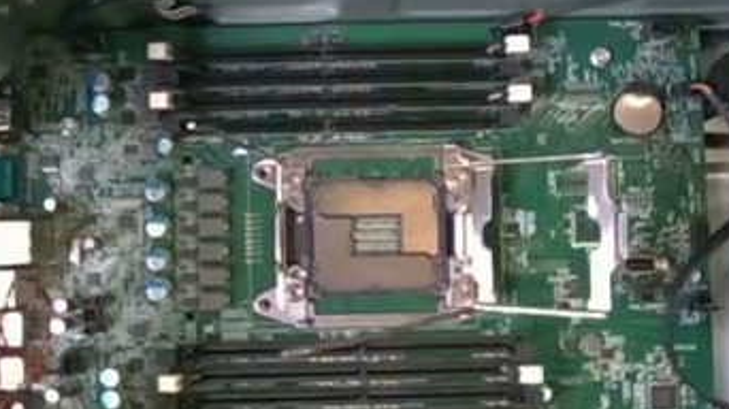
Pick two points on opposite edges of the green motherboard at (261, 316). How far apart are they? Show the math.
Physical size ≈ 26.5 cm
Edges: (30, 326), (658, 299)
Size in pixels = √((658 − 30)² + (326 − 299)²) = 629 px
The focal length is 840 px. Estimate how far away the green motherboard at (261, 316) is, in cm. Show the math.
Depth = focal length × physical size / size in pixels = 840 × 26.5 / 629 = 35.4 cm
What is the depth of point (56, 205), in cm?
35.6
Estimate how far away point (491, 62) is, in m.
0.36
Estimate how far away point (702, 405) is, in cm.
35.5
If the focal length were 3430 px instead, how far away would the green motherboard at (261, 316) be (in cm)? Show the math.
Depth = focal length × physical size / size in pixels = 3430 × 26.5 / 629 = 144.5 cm
